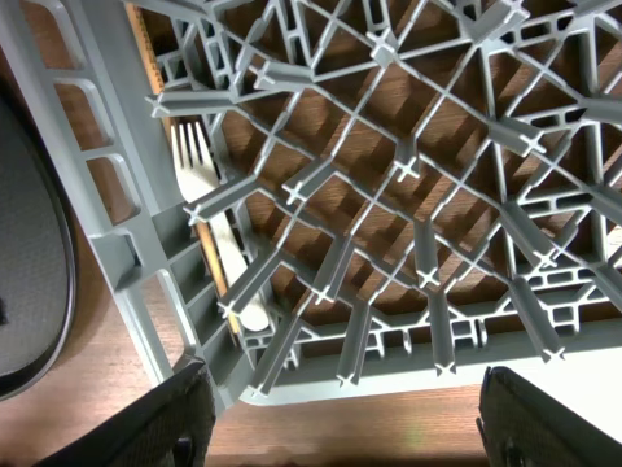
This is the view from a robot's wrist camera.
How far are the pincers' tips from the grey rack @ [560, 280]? Distance from the claw tips to the grey rack @ [560, 280] is estimated at 225 millimetres.
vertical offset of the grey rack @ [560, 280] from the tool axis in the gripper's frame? The TCP, moving up or down in gripper coordinates to center on the grey rack @ [560, 280], needs to go 70 millimetres down.
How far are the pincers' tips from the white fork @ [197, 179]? Distance from the claw tips to the white fork @ [197, 179] is estimated at 191 millimetres.
